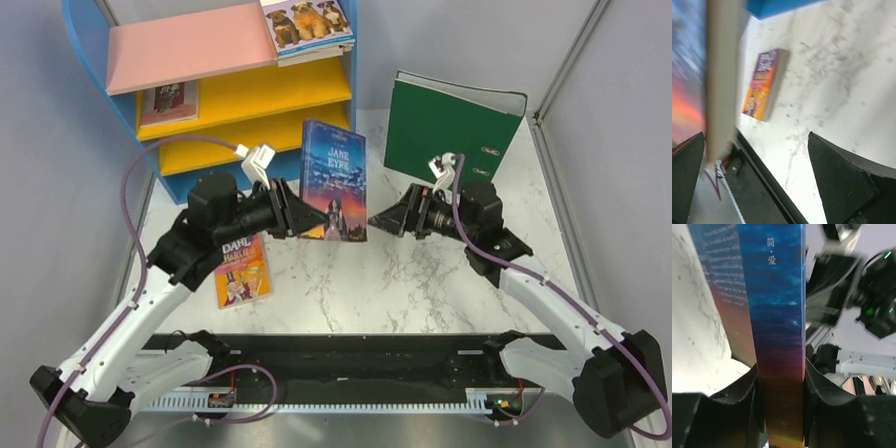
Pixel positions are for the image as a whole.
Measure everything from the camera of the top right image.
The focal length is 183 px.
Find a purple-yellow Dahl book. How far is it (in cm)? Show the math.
Position in the image: (762, 84)
Endpoints: (754, 118), (776, 48)
Size in the image = sqrt((776 - 754)**2 + (118 - 48)**2) = 73 px
True size ~ 19.5 cm
Distance from the camera = focal length * true size / size in the image = 183 * 19.5 / 73 = 48.9 cm
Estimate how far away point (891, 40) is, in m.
0.29
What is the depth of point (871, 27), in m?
0.33
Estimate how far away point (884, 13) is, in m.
0.31
